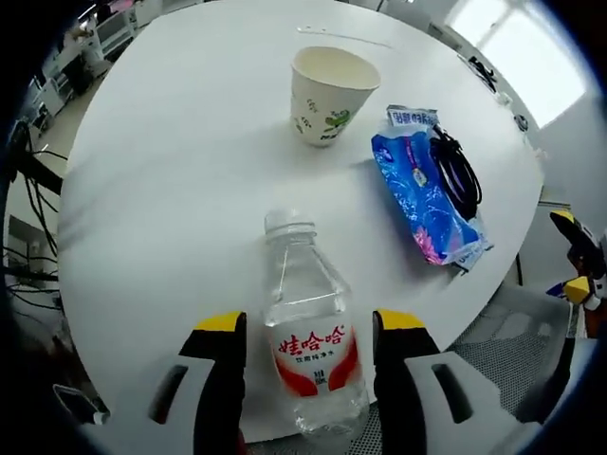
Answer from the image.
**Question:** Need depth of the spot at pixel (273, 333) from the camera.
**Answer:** 9.2 cm.

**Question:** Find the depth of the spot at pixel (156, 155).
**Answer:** 15.1 cm.

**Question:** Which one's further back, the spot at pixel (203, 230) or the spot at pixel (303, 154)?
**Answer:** The spot at pixel (303, 154).

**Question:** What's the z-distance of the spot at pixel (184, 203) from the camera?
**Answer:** 14.8 cm.

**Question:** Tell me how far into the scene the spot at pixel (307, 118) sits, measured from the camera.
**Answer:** 14.7 cm.

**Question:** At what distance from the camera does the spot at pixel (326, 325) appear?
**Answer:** 9.1 cm.

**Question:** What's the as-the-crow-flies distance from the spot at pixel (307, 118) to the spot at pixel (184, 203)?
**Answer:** 12.6 cm.

